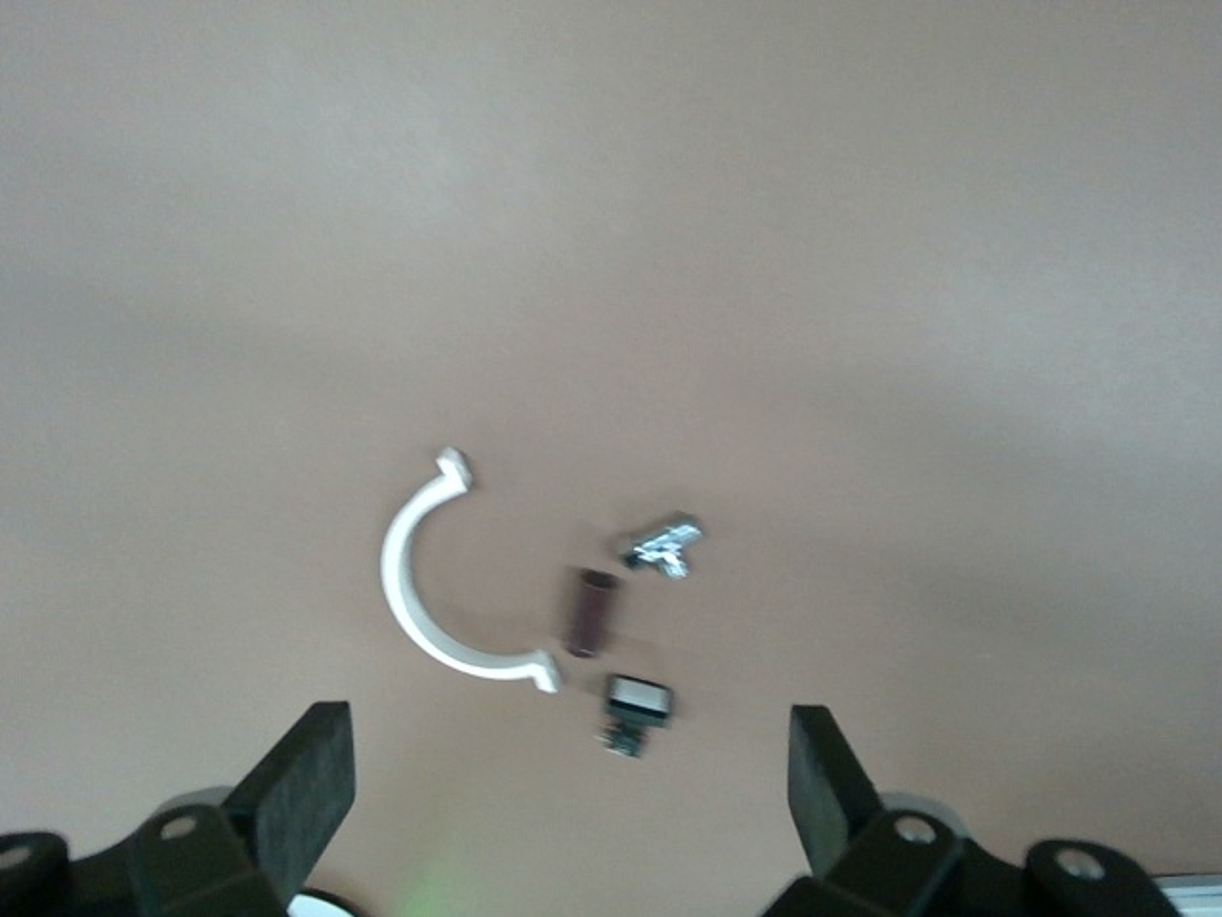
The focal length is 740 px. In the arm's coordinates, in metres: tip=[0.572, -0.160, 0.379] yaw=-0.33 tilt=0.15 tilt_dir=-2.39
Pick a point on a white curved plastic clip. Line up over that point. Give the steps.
White curved plastic clip: at (537, 663)
Where the gripper would land: (638, 437)
Error right in the image ≈ -0.081 m
Error up in the image ≈ -0.175 m
Image right, in the arm's axes = (cos(yaw), sin(yaw)) = (cos(-0.33), sin(-0.33)) = (0.946, -0.324)
Image up, in the arm's axes = (-sin(yaw), cos(yaw)) = (0.324, 0.946)
Move = error right * image right + error up * image up = -0.081 * (0.946, -0.324) + (-0.175) * (0.324, 0.946) = (-0.133, -0.139) m
New position = tip + move = (0.572, -0.160) + (-0.133, -0.139) = (0.439, -0.299) m
Length of the move = sqrt((-0.133)^2 + (-0.139)^2) = 0.192 m
Lined up before moving (within 0.02 m)? 0.192 >= 0.02, so no
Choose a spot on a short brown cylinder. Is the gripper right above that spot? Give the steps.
Short brown cylinder: at (596, 587)
Where the gripper would land: (638, 437)
Error right in the image ≈ -0.032 m
Error up in the image ≈ -0.108 m
Image right, in the arm's axes = (cos(yaw), sin(yaw)) = (cos(-0.33), sin(-0.33)) = (0.946, -0.324)
Image up, in the arm's axes = (-sin(yaw), cos(yaw)) = (0.324, 0.946)
Move = error right * image right + error up * image up = -0.032 * (0.946, -0.324) + (-0.108) * (0.324, 0.946) = (-0.065, -0.092) m
New position = tip + move = (0.572, -0.160) + (-0.065, -0.092) = (0.507, -0.252) m
Length of the move = sqrt((-0.065)^2 + (-0.092)^2) = 0.113 m
Lined up (within 0.02 m)? 0.113 >= 0.02, so no
